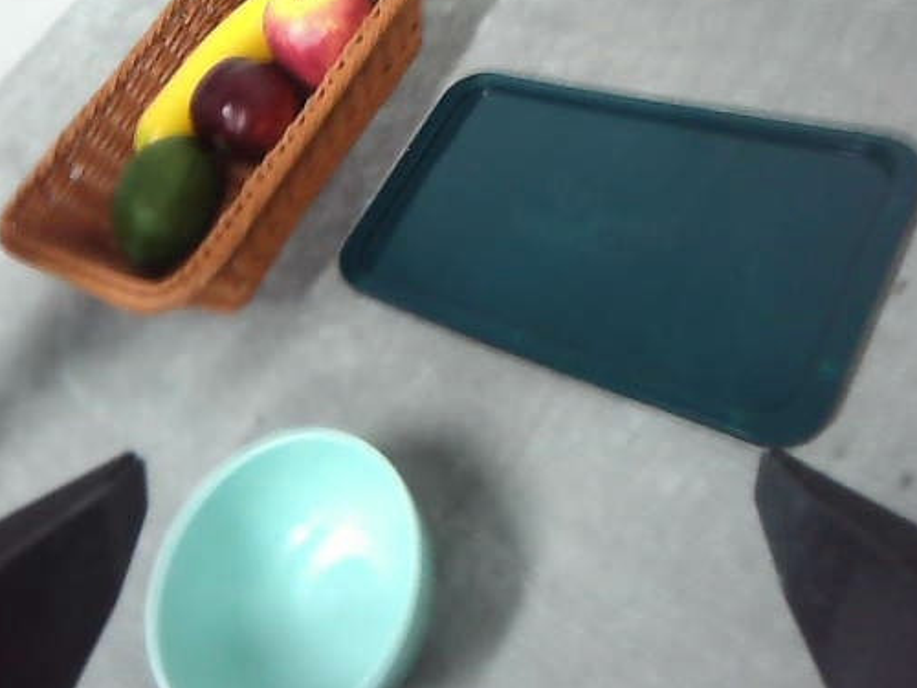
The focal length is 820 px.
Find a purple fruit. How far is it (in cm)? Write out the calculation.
Pixel: (244, 105)
Opposite edges: (214, 146), (274, 63)
Span in pixels = √((274 - 214)² + (146 - 63)²) = 102 px
Actual span ≈ 6.3 cm
Distance from the camera = focal length · actual span / span in pixels = 820 · 6.3 / 102 = 50.6 cm
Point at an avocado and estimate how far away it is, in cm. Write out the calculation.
Pixel: (165, 200)
Opposite edges: (119, 245), (210, 154)
Span in pixels = √((210 - 119)² + (245 - 154)²) = 129 px
Actual span ≈ 7.7 cm
Distance from the camera = focal length · actual span / span in pixels = 820 · 7.7 / 129 = 48.9 cm
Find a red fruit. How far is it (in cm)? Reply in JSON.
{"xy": [314, 15], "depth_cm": 49.3}
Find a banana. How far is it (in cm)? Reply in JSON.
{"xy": [217, 50], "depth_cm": 54.2}
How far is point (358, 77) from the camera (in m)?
0.49
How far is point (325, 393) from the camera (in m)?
0.43
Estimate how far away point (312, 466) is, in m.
0.37
